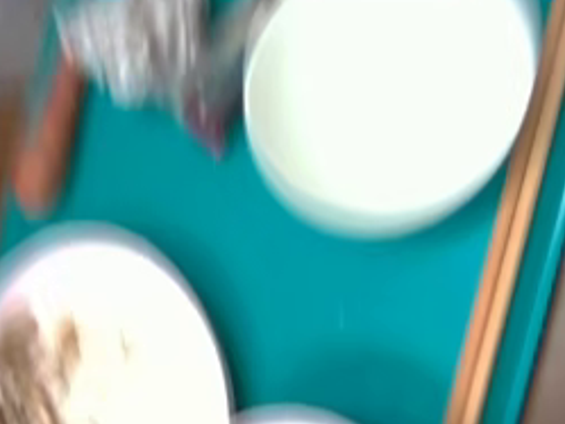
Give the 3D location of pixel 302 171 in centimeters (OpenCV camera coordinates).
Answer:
(0.8, -1.6, 30.6)

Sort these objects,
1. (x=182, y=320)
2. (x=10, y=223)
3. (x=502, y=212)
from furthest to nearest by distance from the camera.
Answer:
(x=10, y=223)
(x=182, y=320)
(x=502, y=212)

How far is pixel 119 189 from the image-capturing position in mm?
410

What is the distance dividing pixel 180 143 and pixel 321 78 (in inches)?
4.37

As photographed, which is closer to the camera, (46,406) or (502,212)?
(502,212)

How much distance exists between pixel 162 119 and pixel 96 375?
142 millimetres

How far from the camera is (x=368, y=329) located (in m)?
0.328

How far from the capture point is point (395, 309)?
1.063ft

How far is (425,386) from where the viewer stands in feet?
1.026

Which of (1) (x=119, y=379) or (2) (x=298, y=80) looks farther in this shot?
(1) (x=119, y=379)

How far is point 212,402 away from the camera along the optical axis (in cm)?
35.3

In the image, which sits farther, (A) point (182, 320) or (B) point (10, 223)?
(B) point (10, 223)

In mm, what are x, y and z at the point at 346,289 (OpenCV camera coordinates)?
(29, 36, 337)

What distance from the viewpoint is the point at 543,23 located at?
311 mm

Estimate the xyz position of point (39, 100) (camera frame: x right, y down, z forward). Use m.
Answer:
(-0.142, -0.064, 0.435)

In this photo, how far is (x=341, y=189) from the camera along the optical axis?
0.299 metres

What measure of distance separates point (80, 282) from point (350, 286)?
0.157 metres

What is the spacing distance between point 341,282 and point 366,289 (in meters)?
0.013

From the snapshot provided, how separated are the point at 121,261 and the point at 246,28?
0.141 metres

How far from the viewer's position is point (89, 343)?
393 millimetres

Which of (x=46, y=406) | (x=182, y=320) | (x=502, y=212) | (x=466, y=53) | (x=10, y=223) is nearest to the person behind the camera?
(x=466, y=53)

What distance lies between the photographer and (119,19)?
14.28 inches

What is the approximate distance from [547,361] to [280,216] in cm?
14.0
